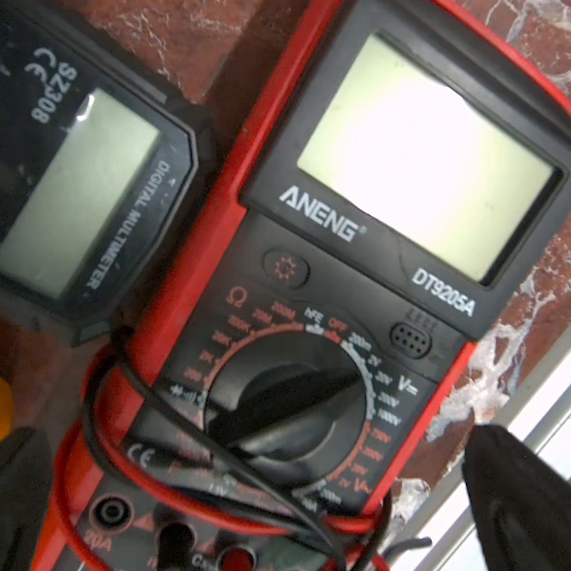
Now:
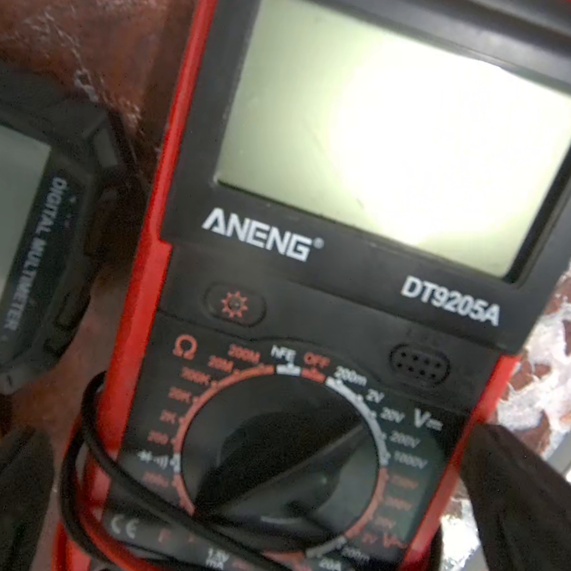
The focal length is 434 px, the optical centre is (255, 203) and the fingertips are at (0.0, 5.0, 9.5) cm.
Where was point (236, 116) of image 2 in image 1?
[324, 121]
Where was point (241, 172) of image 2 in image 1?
[316, 164]
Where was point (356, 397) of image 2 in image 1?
[360, 359]
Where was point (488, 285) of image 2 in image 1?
[469, 285]
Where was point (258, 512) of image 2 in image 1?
[261, 450]
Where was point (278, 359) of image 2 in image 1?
[308, 319]
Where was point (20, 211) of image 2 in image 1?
[121, 184]
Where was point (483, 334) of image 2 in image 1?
[459, 322]
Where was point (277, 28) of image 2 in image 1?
[369, 64]
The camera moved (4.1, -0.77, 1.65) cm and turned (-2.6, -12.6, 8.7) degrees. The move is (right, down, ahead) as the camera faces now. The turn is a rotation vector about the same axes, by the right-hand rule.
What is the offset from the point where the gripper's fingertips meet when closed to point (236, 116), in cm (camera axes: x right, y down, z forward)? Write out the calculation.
Same point in image 1: (324, 121)
Lens distortion: small
Without the rotation = (324, 121) rotated by (2.6, 12.6, -8.7) degrees = (412, 77)
Disparity in x = 412 − 236 = 176 px
Pixels from centre = 412 − 255 = 157 px
Depth = (focal length × move right − pixels from centre × move ahead) / disparity = (434 × 4.1 − 157 × 1.65) / 176 = (1779.4 − 259.05) / 176 = 1520.35 / 176 = 8.6 cm
Right of the camera = (x − centre x) × depth / focal length = (236 − 255) × 8.6 / 434 = -0.4 cm
Down from the camera = (y − centre y) × depth / focal length = (116 − 203) × 8.6 / 434 = -1.7 cm
Offset = (right, down, depth) − fingertips = (-0.4, -1.7, 8.6) − (0.0, 5.0, 9.5) = (-0.4, -6.7, -0.9) cm
Between the fingers? no
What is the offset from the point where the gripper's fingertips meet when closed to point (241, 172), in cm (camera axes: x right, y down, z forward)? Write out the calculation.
Same point in image 1: (316, 164)
Lens distortion: small
Without the rotation = (316, 164) rotated by (2.6, 12.6, -8.7) degrees = (410, 124)
Disparity in x = 410 − 241 = 169 px
Pixels from centre = 410 − 255 = 155 px
Depth = (focal length × move right − pixels from centre × move ahead) / disparity = (434 × 4.1 − 155 × 1.65) / 169 = (1779.4 − 255.75) / 169 = 1523.65 / 169 = 9.0 cm
Right of the camera = (x − centre x) × depth / focal length = (241 − 255) × 9.0 / 434 = -0.3 cm
Down from the camera = (y − centre y) × depth / focal length = (172 − 203) × 9.0 / 434 = -0.6 cm
Offset = (right, down, depth) − fingertips = (-0.3, -0.6, 9.0) − (0.0, 5.0, 9.5) = (-0.3, -5.6, -0.5) cm
Between the fingers? no
